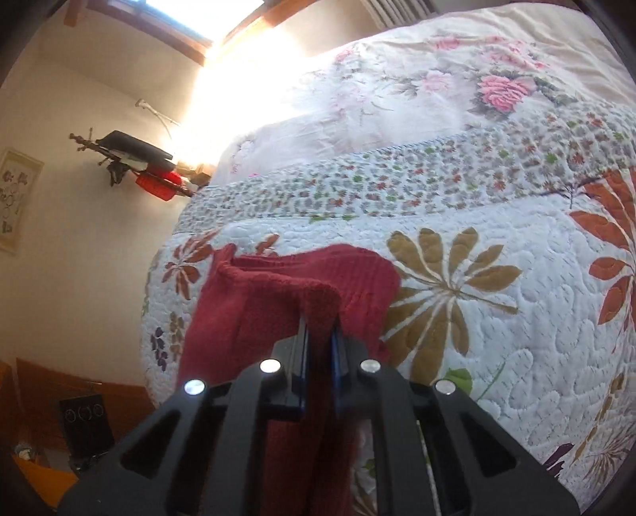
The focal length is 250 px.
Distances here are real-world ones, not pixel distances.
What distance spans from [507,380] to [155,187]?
98.48 inches

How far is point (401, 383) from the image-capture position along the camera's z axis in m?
0.068

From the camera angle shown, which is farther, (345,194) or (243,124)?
(243,124)

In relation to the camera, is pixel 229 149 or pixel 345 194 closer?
pixel 345 194

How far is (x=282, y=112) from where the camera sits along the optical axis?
83.7cm

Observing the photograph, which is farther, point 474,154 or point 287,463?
point 474,154

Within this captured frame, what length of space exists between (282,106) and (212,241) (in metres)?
0.795

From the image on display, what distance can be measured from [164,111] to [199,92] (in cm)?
57.0

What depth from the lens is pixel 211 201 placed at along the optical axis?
0.504m

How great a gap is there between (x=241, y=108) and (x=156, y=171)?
3.163 feet

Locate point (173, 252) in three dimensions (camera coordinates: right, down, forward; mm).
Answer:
(-278, -14, 407)

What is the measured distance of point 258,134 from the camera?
896mm

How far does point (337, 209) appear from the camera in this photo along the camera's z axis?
0.279 meters

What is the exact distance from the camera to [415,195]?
0.238m

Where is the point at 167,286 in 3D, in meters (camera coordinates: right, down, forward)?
(-0.276, 0.049, 0.380)

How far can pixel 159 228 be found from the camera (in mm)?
2079

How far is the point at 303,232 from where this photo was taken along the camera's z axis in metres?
0.270
